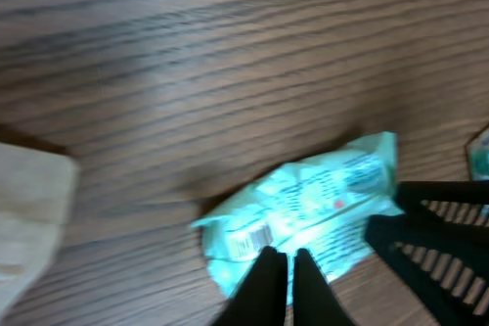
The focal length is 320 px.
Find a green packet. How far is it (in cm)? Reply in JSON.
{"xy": [305, 208], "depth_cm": 17.4}
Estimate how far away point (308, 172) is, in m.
0.175
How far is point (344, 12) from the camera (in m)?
0.192
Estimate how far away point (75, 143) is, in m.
0.139
